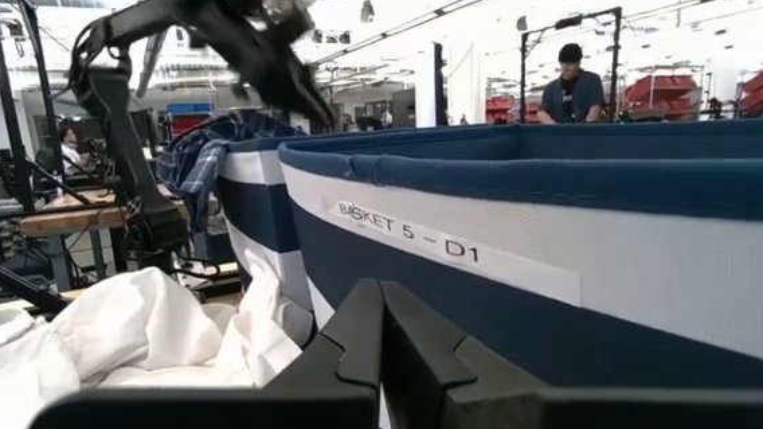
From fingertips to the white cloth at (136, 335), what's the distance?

about 373 millimeters

